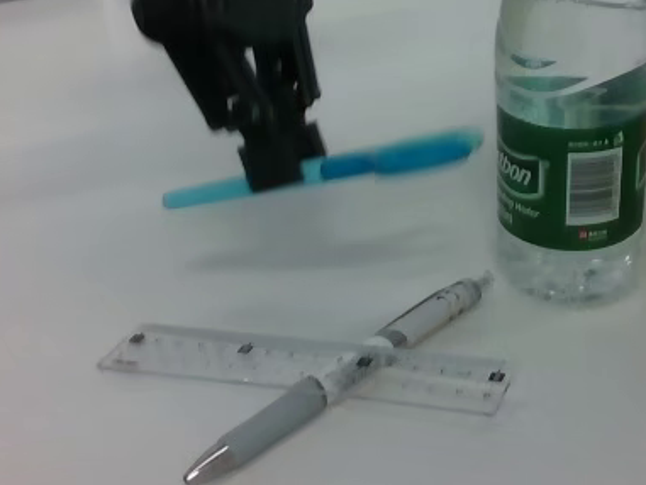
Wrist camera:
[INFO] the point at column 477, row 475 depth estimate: 34 centimeters
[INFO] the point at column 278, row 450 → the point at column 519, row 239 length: 13 centimeters
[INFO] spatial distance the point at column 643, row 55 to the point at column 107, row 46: 43 centimeters
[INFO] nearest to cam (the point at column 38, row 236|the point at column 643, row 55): the point at column 643, row 55
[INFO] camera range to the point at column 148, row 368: 41 centimeters
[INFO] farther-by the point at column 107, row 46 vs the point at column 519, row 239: 30 centimeters
